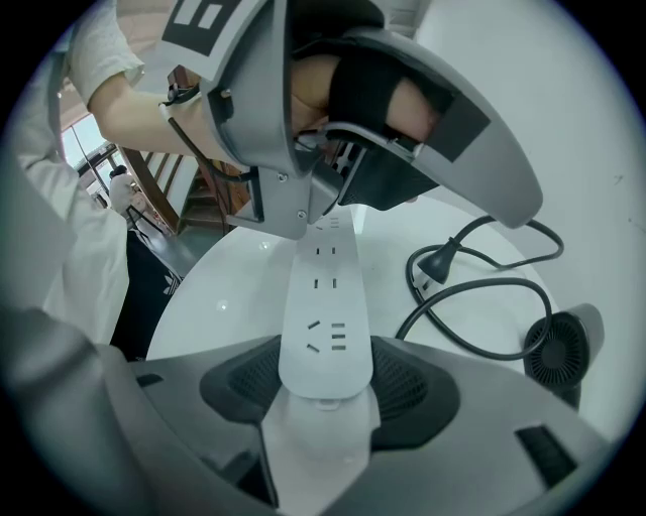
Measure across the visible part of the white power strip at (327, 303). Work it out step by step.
Actual span: about 5.7 cm
Edges: (287, 303), (364, 303)
Span in the image = 364 - 287 = 77 px
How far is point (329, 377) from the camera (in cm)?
8.2
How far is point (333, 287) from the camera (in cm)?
11.2
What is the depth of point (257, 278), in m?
0.148
